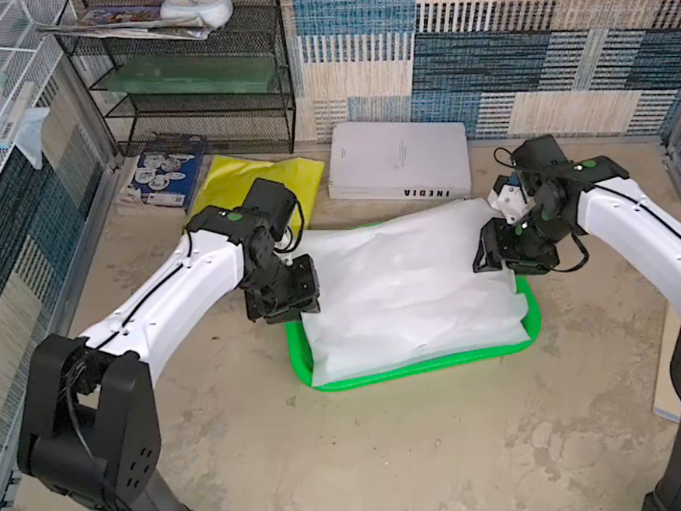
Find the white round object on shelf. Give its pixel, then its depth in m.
(213, 8), 0.901 m
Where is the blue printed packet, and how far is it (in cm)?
(165, 180), 113.9 cm
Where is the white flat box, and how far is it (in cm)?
(372, 160), 115.4 cm
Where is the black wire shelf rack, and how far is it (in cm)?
(192, 66), 108.7 cm
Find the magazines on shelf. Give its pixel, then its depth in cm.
(131, 19), 94.4 cm
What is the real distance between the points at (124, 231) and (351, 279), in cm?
47.4
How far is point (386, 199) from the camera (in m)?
1.140
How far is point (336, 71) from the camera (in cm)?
113.2
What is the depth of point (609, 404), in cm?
89.4
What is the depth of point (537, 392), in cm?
90.0
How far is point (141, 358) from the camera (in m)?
0.471
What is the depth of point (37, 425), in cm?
46.1
